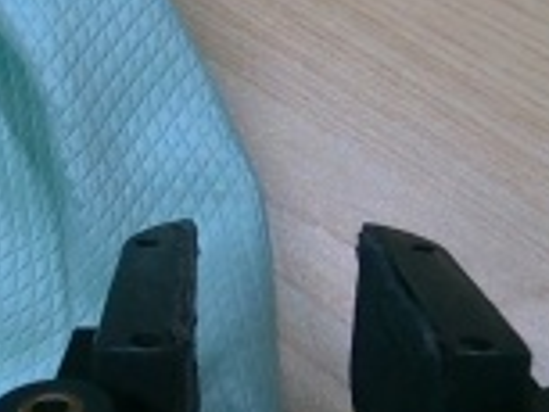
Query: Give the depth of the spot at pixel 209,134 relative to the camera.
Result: Roughly 0.122 metres.
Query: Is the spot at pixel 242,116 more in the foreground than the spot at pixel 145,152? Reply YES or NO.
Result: NO.
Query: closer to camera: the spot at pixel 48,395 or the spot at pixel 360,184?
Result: The spot at pixel 48,395.
